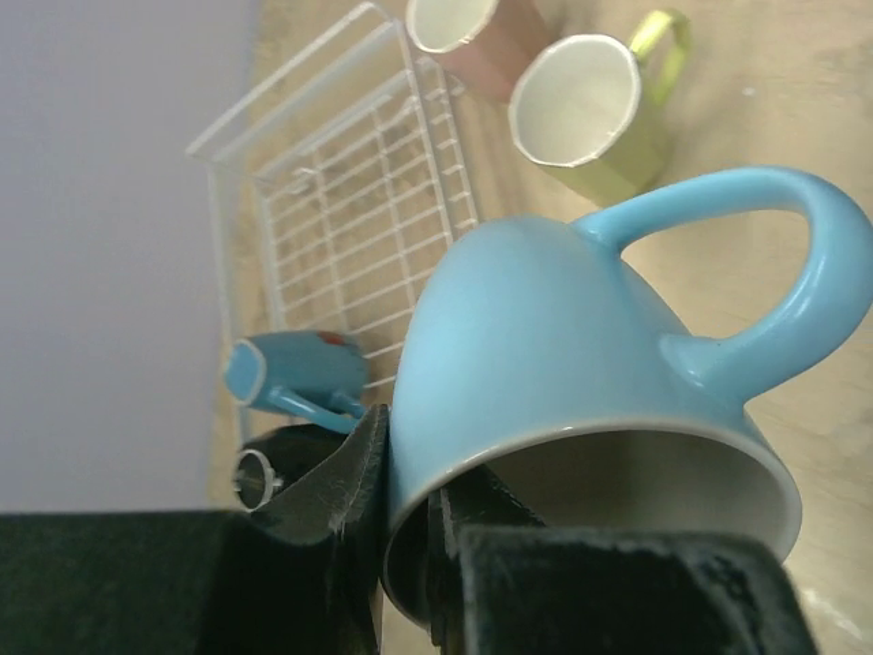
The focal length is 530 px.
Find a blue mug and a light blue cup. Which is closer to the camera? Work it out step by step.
Blue mug: at (307, 374), depth ≈ 43.6 cm
Light blue cup: at (540, 344), depth ≈ 10.3 cm
Comparison: 10.3 < 43.6
Closer: light blue cup
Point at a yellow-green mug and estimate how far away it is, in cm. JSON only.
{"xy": [587, 116], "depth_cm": 37.6}
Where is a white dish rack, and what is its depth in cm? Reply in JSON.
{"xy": [341, 191], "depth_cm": 59.4}
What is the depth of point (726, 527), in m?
0.125
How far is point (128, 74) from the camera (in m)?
0.608
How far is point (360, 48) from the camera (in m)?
0.579
